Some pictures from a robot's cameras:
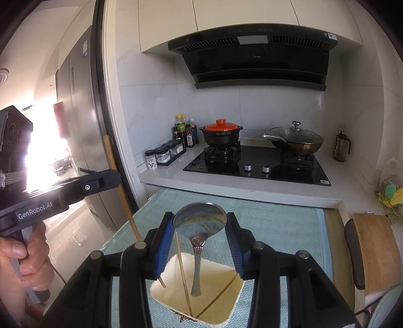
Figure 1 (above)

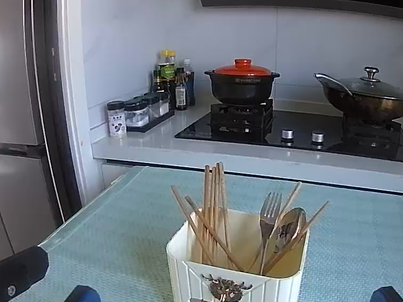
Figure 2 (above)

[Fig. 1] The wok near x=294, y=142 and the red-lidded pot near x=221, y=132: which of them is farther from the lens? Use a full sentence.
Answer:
For the wok near x=294, y=142 versus the red-lidded pot near x=221, y=132, the deeper object is the red-lidded pot.
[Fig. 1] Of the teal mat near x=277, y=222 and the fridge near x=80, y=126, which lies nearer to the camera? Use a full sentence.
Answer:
Out of the teal mat near x=277, y=222 and the fridge near x=80, y=126, closest to the camera is the teal mat.
